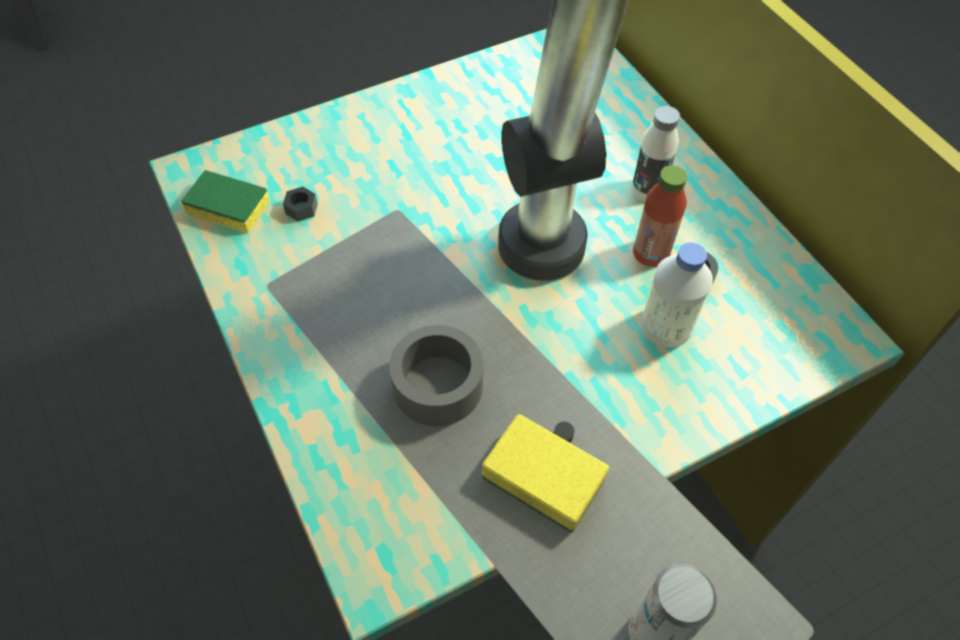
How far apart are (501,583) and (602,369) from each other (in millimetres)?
696

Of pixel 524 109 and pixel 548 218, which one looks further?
pixel 524 109

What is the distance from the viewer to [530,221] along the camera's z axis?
979 millimetres

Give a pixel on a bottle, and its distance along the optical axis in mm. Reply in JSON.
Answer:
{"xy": [655, 151], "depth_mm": 1030}

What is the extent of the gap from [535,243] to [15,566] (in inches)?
46.29

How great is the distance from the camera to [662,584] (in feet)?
2.264

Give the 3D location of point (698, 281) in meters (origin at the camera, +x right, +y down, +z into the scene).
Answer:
(0.235, -0.041, 0.893)

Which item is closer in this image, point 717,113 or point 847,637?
point 717,113

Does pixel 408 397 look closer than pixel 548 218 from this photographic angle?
Yes

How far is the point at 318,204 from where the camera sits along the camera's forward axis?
1097mm

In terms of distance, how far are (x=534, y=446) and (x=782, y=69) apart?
54.6 centimetres

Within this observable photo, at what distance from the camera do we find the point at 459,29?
2.386 meters

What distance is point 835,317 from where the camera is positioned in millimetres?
1005

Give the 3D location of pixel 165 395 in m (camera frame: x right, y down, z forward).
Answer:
(-0.648, 0.156, 1.713)

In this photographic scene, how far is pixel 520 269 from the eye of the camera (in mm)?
1020

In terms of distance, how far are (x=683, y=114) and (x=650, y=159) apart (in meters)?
0.215

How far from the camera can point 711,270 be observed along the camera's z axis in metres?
1.019

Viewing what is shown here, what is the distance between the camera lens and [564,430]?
35.49 inches
